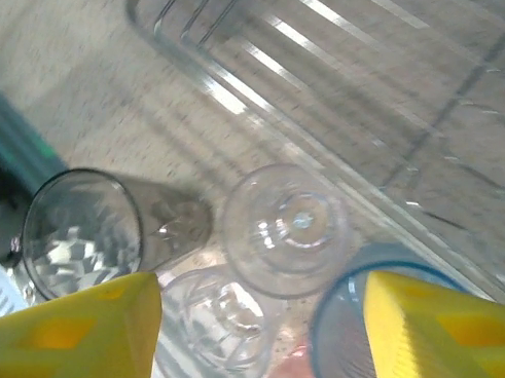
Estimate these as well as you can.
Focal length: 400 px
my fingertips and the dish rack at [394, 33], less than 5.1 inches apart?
no
